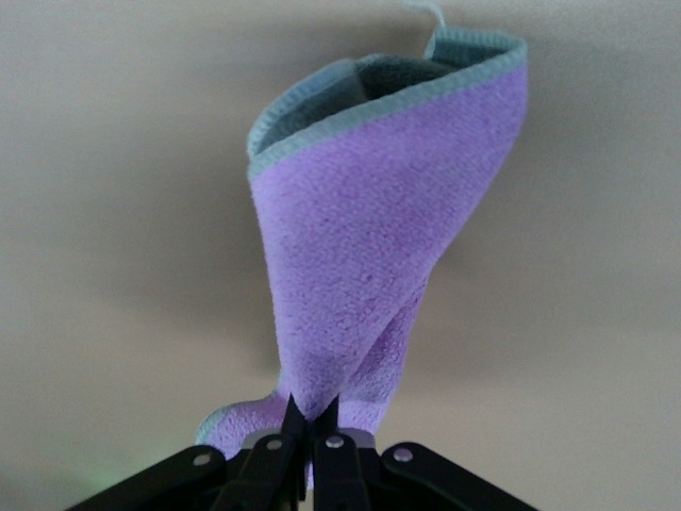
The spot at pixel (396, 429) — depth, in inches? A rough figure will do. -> 14 in from the camera.
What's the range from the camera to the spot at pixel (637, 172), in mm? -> 201 mm or so.
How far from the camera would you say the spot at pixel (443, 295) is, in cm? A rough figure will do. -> I'd estimate 27 cm.
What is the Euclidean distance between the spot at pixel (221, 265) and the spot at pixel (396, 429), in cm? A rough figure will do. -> Close to 20 cm.
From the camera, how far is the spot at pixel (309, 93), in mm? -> Maybe 142 mm.
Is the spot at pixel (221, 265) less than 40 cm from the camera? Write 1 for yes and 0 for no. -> 1
